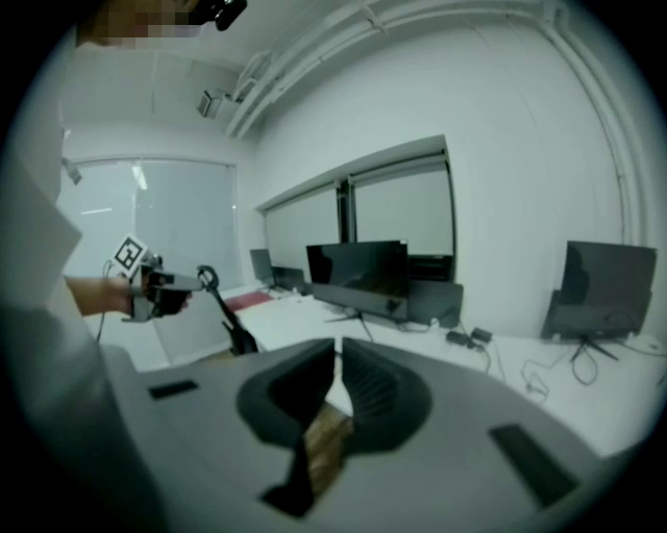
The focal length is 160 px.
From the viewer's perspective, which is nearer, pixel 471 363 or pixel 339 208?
pixel 471 363

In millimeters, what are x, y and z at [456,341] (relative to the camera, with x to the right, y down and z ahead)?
(490, 333, 523)

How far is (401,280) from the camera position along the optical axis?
2.010 feet

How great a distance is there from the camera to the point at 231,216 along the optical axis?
1.759 m

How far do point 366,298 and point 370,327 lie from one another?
194 millimetres

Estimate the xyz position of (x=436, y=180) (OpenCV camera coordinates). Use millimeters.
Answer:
(607, -513, 830)

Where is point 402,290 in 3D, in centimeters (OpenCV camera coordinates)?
(26.3, 11.9, 61.9)

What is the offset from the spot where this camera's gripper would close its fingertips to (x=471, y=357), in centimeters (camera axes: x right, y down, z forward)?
(53.1, 32.5, 34.8)

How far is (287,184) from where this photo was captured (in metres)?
1.436

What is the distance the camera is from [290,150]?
136.2cm

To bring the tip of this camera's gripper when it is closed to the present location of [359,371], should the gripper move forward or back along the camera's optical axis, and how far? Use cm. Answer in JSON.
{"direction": "back", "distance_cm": 1.8}

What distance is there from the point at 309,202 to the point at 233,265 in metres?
1.272

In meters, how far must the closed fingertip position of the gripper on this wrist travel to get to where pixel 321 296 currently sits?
0.881

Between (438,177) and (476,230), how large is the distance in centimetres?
44.2

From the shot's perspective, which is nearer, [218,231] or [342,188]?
[342,188]

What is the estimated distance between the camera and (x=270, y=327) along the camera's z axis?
0.862m

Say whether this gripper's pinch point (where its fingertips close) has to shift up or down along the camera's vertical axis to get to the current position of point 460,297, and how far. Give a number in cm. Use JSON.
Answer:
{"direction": "down", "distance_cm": 10.8}

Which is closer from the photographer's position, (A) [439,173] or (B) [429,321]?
(B) [429,321]

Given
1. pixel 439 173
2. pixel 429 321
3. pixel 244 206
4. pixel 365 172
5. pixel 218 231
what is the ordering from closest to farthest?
pixel 429 321, pixel 439 173, pixel 365 172, pixel 218 231, pixel 244 206

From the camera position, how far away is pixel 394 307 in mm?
658

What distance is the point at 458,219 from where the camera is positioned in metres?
0.642

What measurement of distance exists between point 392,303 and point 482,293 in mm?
465

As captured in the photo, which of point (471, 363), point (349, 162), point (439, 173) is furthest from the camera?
point (349, 162)

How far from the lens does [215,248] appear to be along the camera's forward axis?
5.301 ft

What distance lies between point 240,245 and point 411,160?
2.064 meters

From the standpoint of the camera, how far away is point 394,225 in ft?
3.433

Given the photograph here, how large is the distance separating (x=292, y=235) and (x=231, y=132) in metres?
1.801
